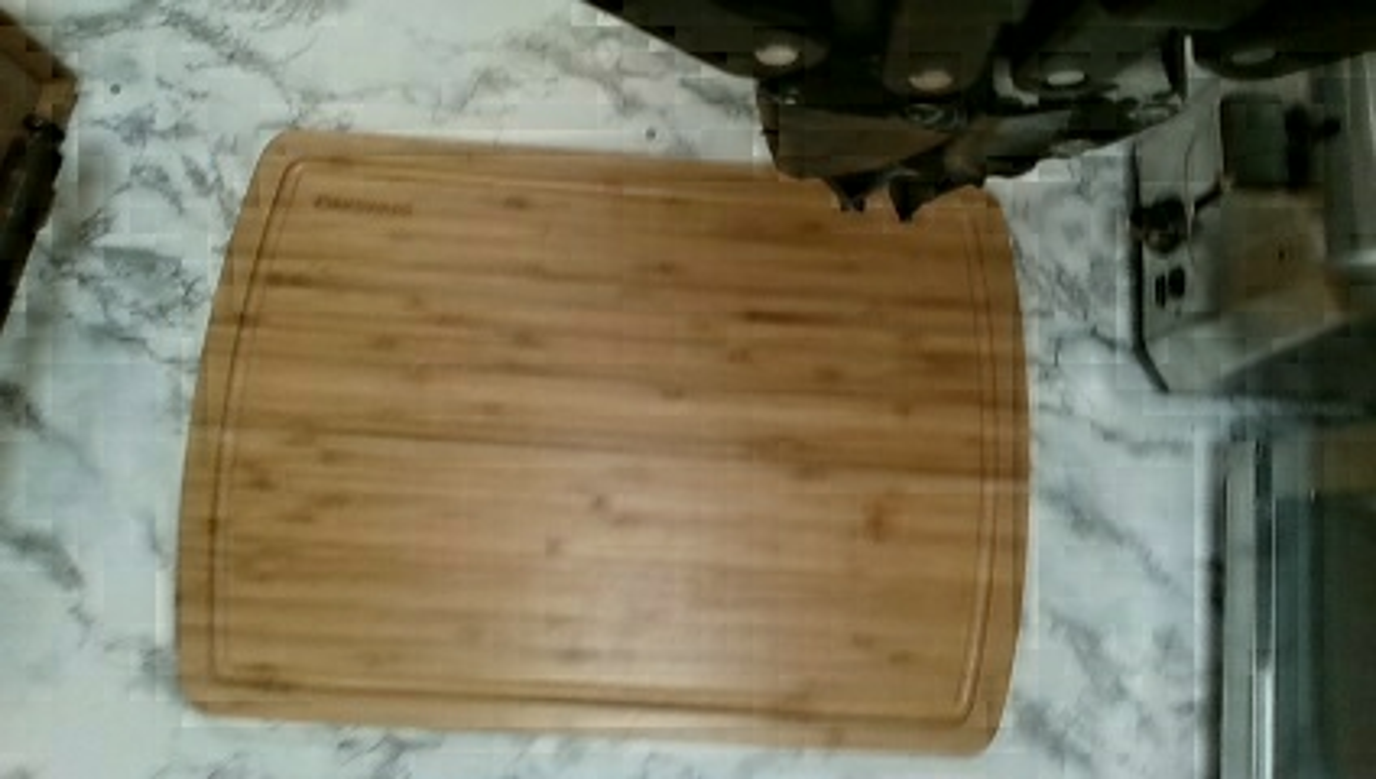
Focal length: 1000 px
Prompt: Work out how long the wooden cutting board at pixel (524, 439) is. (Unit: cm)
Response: 42

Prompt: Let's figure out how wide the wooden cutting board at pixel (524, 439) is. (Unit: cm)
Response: 29

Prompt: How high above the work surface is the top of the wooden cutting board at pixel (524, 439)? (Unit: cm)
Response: 2

